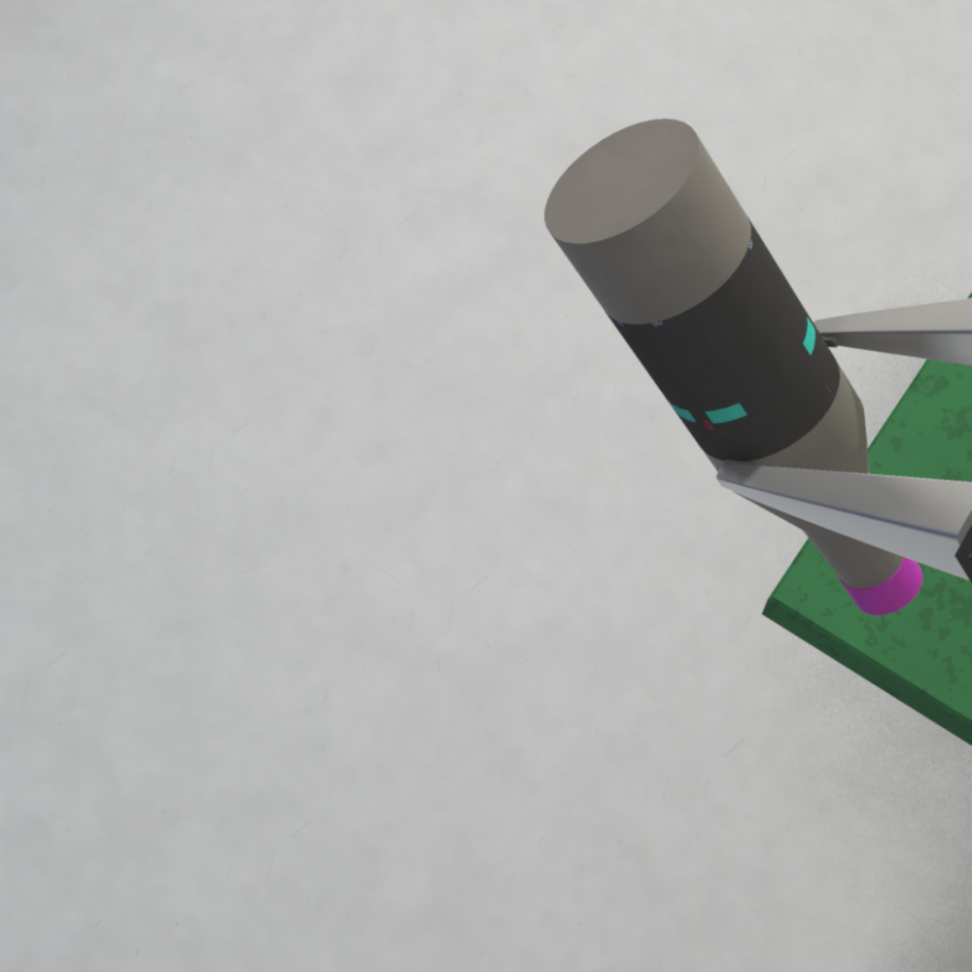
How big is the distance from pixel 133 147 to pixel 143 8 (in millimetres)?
179

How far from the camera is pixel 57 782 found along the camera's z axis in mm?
1878

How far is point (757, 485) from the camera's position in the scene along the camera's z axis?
0.711 meters

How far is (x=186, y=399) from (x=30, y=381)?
16.2 cm

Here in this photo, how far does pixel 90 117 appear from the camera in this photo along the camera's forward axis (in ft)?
7.063

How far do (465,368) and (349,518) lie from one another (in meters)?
0.200

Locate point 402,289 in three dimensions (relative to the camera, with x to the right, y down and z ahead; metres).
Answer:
(-0.087, -0.205, 2.073)

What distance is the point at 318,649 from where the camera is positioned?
1927 millimetres

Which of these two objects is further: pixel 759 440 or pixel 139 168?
pixel 139 168

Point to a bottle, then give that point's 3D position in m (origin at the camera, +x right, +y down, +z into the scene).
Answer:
(718, 326), at (0.080, -0.055, 0.686)

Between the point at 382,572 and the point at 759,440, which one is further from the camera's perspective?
the point at 382,572

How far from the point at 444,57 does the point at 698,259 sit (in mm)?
1565

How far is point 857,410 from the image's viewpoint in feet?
2.431

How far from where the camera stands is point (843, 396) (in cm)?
73.1

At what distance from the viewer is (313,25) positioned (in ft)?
7.205

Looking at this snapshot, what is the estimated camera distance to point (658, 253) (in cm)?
66.4

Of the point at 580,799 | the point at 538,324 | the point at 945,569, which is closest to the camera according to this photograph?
the point at 945,569

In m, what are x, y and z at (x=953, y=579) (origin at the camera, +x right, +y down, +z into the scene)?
(0.248, 0.050, 1.056)
